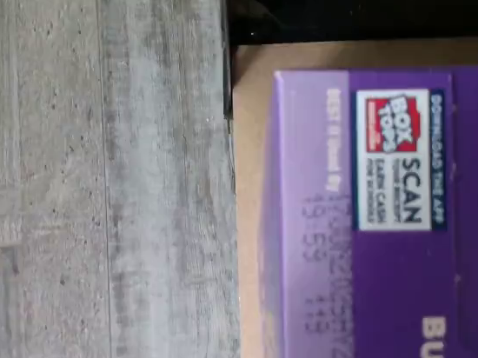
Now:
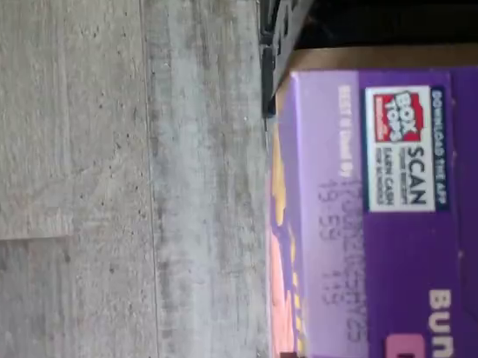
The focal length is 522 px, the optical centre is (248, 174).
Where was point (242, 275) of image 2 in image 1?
[203, 287]
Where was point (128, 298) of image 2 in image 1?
[79, 312]
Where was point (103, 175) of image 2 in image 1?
[55, 181]
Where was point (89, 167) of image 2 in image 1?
[39, 171]
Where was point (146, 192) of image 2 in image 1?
[101, 198]
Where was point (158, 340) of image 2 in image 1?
[112, 357]
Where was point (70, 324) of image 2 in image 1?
[18, 340]
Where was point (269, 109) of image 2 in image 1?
[230, 109]
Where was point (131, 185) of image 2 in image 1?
[85, 191]
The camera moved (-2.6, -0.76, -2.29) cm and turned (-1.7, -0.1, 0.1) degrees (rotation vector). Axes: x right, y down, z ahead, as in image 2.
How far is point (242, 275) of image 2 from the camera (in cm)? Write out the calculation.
In image 1: (203, 287)
Lens distortion: small
Without the rotation = (203, 287) rotated by (1.7, 0.1, -0.1) degrees = (204, 271)
Disparity in x = 204 − 242 = -38 px
Pixels from centre = 204 − 248 = -44 px
Depth = (focal length × move right − pixels from centre × move ahead) ÷ disparity = (522 × (-2.6) − (-44) × (-2.29)) ÷ (-38) = (-1357.2 − 100.76) ÷ (-38) = -1457.96 ÷ (-38) = 38.4 cm
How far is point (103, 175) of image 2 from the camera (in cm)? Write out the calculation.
In image 1: (55, 181)
Lens distortion: small
Without the rotation = (55, 181) rotated by (1.7, 0.1, -0.1) degrees = (56, 166)
Disparity in x = 56 − 103 = -47 px
Pixels from centre = 56 − 248 = -192 px
Depth = (focal length × move right − pixels from centre × move ahead) ÷ disparity = (522 × (-2.6) − (-192) × (-2.29)) ÷ (-47) = (-1357.2 − 439.68) ÷ (-47) = -1796.88 ÷ (-47) = 38.2 cm
